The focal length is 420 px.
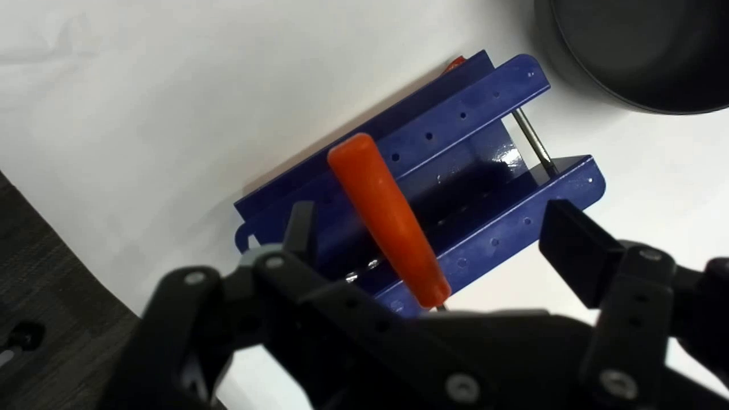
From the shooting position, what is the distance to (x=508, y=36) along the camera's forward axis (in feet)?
0.988

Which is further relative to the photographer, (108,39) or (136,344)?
(108,39)

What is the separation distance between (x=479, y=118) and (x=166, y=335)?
0.190 meters

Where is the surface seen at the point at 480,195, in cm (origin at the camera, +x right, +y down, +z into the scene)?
(7.1, -0.7, 26.3)

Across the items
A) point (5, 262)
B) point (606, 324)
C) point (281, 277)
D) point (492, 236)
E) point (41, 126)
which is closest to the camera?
point (606, 324)

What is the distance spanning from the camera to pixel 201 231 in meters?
0.288

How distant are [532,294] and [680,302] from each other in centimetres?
20.5

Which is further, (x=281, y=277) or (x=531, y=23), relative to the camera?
(x=531, y=23)

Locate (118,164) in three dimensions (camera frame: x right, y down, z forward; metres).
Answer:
(-0.169, -0.029, 0.284)

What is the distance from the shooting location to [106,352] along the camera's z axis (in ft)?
3.714

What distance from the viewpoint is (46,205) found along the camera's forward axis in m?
0.280

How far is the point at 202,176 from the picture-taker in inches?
11.34

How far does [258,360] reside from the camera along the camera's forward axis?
0.958 ft

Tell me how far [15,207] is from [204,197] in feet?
3.758

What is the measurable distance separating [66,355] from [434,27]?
4.274 feet

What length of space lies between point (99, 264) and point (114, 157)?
74mm

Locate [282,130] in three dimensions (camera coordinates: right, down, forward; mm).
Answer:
(-59, -53, 291)

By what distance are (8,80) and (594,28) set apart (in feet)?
1.325

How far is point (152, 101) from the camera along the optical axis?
28.5cm

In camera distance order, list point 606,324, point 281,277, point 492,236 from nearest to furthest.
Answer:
point 606,324 < point 281,277 < point 492,236

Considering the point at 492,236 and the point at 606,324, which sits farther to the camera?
the point at 492,236

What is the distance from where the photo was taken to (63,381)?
1.128m

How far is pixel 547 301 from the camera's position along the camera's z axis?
0.305m
